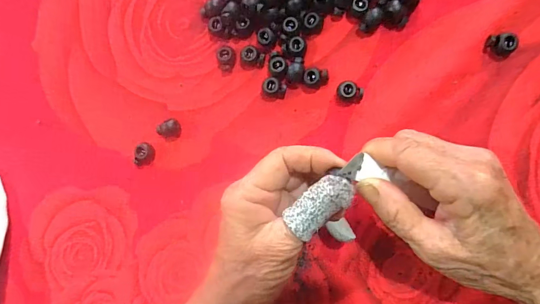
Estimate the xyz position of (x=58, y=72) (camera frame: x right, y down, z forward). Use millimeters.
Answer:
(-183, -68, 305)

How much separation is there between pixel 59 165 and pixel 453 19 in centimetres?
33.5

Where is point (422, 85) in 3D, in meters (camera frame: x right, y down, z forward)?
(0.113, -0.049, 0.261)

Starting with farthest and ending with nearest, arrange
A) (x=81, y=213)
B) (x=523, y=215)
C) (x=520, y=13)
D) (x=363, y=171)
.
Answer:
(x=81, y=213), (x=520, y=13), (x=363, y=171), (x=523, y=215)

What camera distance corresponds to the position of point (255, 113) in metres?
0.287

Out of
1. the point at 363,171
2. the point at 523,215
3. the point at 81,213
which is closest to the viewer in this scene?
the point at 523,215

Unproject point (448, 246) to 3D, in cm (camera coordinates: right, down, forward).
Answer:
(9.6, 5.0, 18.9)

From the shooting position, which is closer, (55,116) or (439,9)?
(439,9)

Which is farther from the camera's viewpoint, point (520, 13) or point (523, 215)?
point (520, 13)

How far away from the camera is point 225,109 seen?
0.950 ft

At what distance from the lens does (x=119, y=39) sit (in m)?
0.300

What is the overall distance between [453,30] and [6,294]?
417 mm

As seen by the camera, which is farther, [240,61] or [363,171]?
[240,61]

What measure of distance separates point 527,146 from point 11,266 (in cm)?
41.8

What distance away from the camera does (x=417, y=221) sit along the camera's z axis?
197 mm

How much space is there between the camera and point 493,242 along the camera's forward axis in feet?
0.590

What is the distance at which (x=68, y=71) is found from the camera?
30.4cm

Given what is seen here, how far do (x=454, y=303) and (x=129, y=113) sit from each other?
28.6cm

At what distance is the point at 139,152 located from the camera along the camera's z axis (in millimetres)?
284

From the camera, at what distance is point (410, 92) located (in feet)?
0.859

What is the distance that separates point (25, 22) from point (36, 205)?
0.527 feet

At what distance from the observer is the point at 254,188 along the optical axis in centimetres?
21.7

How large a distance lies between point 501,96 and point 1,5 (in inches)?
16.50
